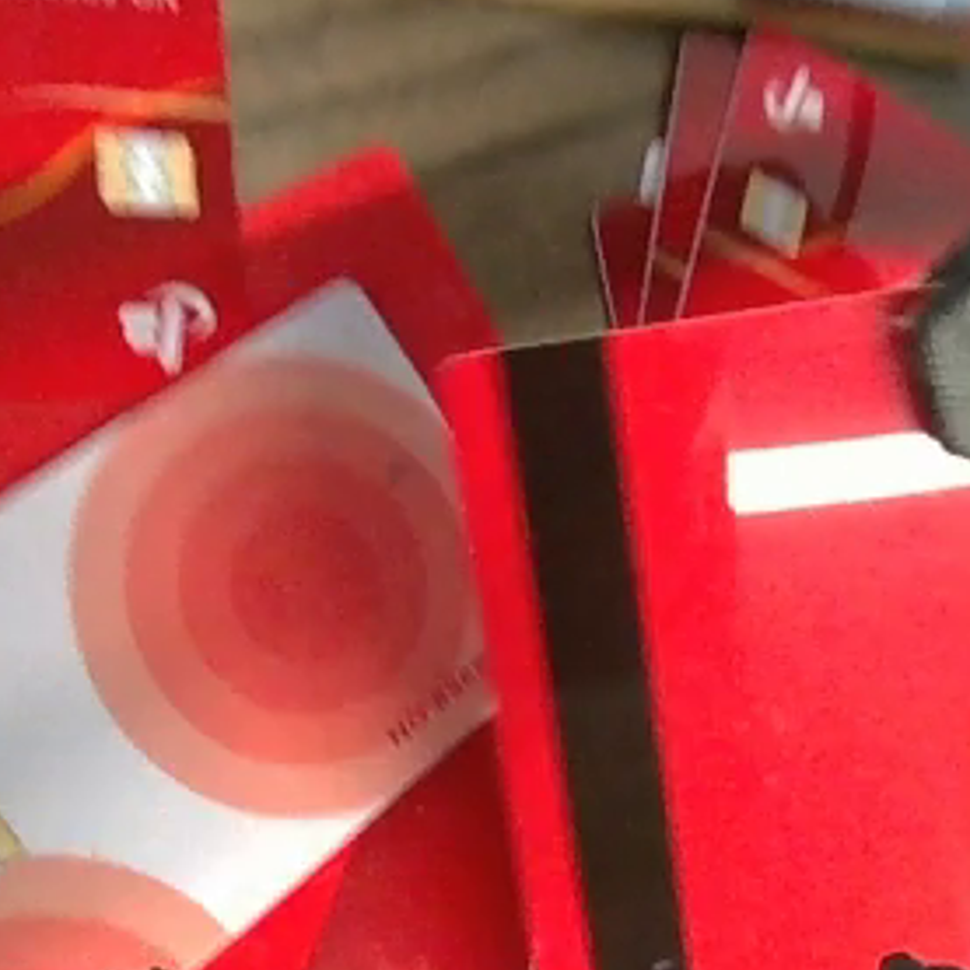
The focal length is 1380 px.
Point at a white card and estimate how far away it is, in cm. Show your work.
Location: (71, 747)
Edges: (19, 488), (286, 891)
Size in pixels = √((286 − 19)² + (891 − 488)²) = 483 px
Physical size ≈ 5.5 cm
Distance = focal length × physical size ÷ size in pixels = 1380 × 5.5 ÷ 483 = 15.7 cm
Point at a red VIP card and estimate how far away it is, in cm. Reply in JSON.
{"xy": [726, 530], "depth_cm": 13.7}
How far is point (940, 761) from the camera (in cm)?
14.3
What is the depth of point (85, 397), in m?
0.154
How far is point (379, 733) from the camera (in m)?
0.166
